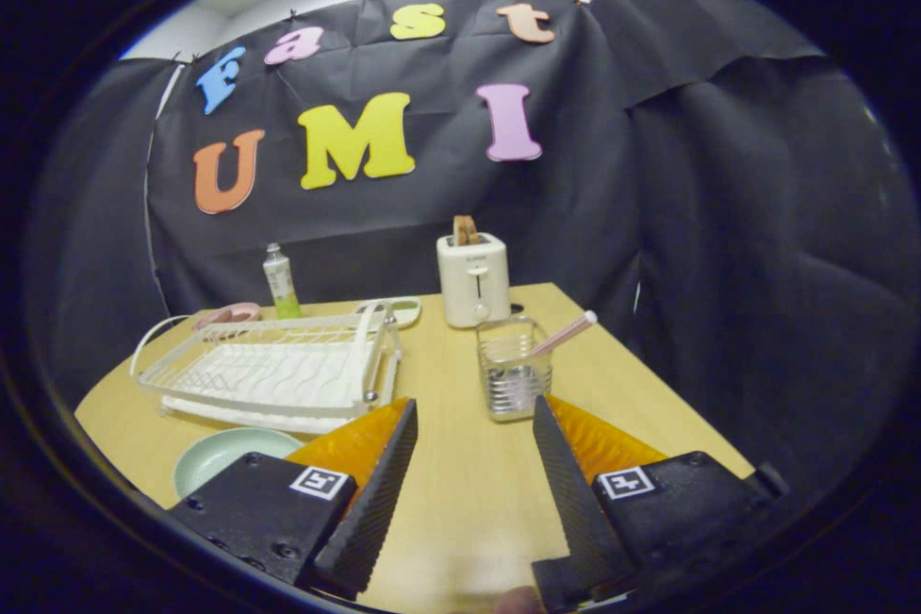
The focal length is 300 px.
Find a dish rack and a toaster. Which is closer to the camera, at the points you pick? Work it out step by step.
Dish rack: pixel (264, 373), depth ≈ 36.9 cm
Toaster: pixel (473, 265), depth ≈ 52.5 cm
Comparison: 36.9 < 52.5
Closer: dish rack
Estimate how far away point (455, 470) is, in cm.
22.7
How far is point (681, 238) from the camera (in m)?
0.70
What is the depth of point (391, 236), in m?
0.81
